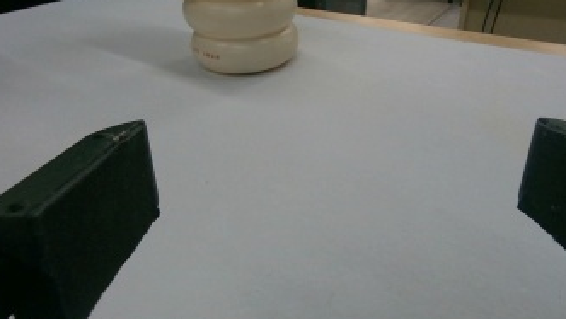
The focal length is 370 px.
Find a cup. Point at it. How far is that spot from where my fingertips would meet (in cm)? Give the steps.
Where the fingertips would meet: pixel (340, 161), depth ~ 11.2 cm
Cup: pixel (237, 9), depth ~ 30.3 cm
Forward = object depth - fingertip depth = 30.3 - 11.2 = 19.1 cm
Right of the fingertips ~ -6.9 cm
Down from the fingertips ~ -11.3 cm
Straight-line distance = sqrt(forward**2 + right**2 + down**2) = sqrt(19.1**2 + (-6.9)**2 + (-11.3)**2) = 23.2 cm
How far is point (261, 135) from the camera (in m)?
0.257
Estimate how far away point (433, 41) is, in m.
0.402
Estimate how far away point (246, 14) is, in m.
0.305
